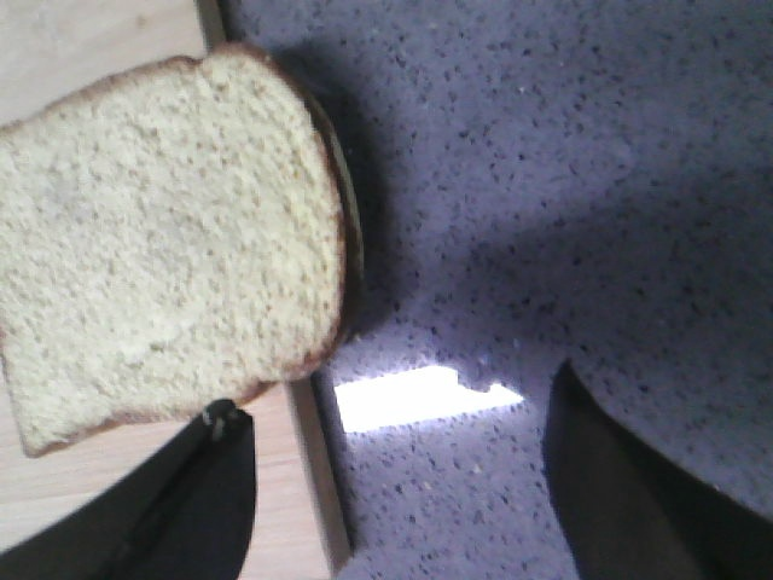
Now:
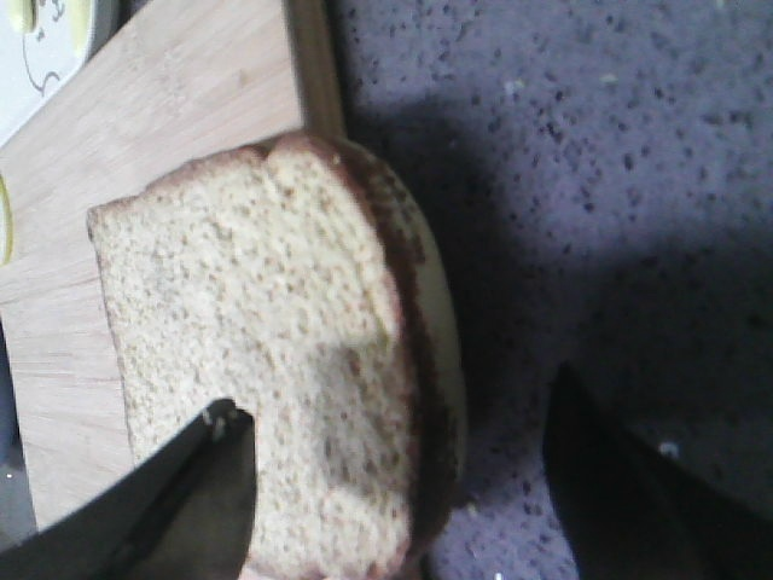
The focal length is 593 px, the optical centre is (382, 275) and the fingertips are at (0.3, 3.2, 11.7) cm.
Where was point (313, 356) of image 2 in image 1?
[248, 210]
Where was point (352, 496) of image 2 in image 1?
[288, 307]
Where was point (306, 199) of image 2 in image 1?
[239, 91]
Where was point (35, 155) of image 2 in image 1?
out of view
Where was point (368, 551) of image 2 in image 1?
[305, 343]
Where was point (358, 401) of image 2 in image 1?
[291, 232]
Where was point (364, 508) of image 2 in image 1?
[300, 312]
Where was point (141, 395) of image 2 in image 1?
[26, 317]
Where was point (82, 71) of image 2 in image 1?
out of view
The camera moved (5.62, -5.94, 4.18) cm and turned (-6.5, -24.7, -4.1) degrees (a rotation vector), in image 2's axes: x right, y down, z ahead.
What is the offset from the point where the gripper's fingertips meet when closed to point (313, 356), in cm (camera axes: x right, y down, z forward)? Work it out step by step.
Same point in image 1: (248, 210)
Lens distortion: small
Corrected for the turn = (248, 210) rotated by (6.5, 24.7, 4.1) degrees = (515, 140)
Disparity in y = 140 - 356 = -216 px
Pixels from centre = 140 - 275 = -135 px
Depth = (focal length * move down - pixels from centre * move ahead) / disparity = (593 * (-5.94) - (-135) * 4.18) / (-216) = (-3522.42 - (-564.3)) / (-216) = -2958.12 / (-216) = 13.7 cm
Right of the camera = (x - centre x) * depth / focal length = (313 - 382) * 13.7 / 593 = -1.6 cm
Down from the camera = (y - centre y) * depth / focal length = (356 - 275) * 13.7 / 593 = 1.9 cm
From the fingertips = (right, down, depth) - fingertips = (-1.6, 1.9, 13.7) - (0.3, 3.2, 11.7) = (-1.9, -1.3, 2.0) cm
Would the fingertips close on that exact spot? no
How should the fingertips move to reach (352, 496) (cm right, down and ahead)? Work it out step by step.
Same point in image 1: (288, 307)
Lens distortion: small
Corrected for the turn = (288, 307) rotated by (6.5, 24.7, 4.1) degrees = (549, 241)
Disparity in y = 241 - 496 = -255 px
Pixels from centre = 241 - 275 = -34 px
Depth = (focal length * move down - pixels from centre * move ahead) / disparity = (593 * (-5.94) - (-34) * 4.18) / (-255) = (-3522.42 - (-142.12)) / (-255) = -3380.3 / (-255) = 13.3 cm
Right of the camera = (x - centre x) * depth / focal length = (352 - 382) * 13.3 / 593 = -0.7 cm
Down from the camera = (y - centre y) * depth / focal length = (496 - 275) * 13.3 / 593 = 5.0 cm
From the fingertips = (right, down, depth) - fingertips = (-0.7, 5.0, 13.3) - (0.3, 3.2, 11.7) = (-1.0, 1.8, 1.6) cm
Would the fingertips close on that exact spot? no
